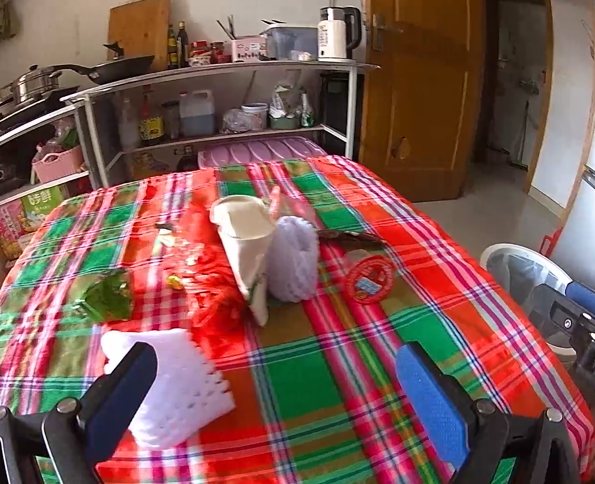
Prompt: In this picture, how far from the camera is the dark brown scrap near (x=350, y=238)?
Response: Close to 30.8 cm.

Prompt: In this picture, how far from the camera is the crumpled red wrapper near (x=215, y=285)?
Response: Close to 19.8 cm.

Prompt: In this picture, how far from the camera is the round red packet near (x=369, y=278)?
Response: Close to 22.9 cm.

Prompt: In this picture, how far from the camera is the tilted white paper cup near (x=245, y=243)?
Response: Close to 18.1 cm.

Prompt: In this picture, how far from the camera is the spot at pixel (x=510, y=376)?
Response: Close to 16.9 cm.

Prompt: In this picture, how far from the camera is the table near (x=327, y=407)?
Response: Close to 16.2 cm.

